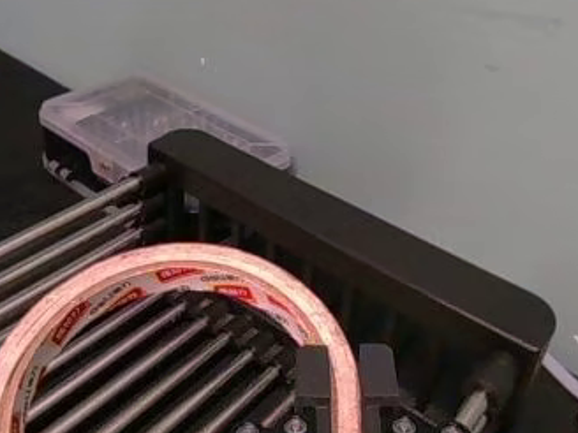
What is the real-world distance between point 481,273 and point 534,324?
3.3cm

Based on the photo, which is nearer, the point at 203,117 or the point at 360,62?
the point at 360,62

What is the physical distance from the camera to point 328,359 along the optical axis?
0.173 metres

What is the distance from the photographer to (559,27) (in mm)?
306

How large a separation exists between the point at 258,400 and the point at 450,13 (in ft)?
0.692

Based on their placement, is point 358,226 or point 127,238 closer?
point 358,226

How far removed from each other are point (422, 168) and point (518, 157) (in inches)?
2.40

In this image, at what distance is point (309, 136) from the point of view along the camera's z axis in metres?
0.441

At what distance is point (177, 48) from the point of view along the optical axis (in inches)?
19.52

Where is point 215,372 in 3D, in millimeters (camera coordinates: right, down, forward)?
(-35, 76, 349)

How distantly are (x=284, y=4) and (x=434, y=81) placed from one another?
0.357ft

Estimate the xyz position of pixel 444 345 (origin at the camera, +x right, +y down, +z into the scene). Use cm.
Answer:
(6.5, 5.3, 29.0)

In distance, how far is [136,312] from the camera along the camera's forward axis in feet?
1.211

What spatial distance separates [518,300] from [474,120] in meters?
0.113

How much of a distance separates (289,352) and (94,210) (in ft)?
0.386

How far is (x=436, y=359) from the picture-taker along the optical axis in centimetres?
29.7

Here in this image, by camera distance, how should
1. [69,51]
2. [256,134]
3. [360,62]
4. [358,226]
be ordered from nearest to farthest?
[358,226]
[360,62]
[256,134]
[69,51]

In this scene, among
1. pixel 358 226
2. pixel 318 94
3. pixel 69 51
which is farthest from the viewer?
pixel 69 51

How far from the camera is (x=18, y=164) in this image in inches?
19.70

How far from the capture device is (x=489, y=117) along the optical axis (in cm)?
35.0

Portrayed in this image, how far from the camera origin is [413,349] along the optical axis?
1.008 feet

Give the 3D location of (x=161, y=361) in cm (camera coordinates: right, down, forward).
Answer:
(-6.1, 6.9, 34.5)

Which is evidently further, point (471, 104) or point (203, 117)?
point (203, 117)
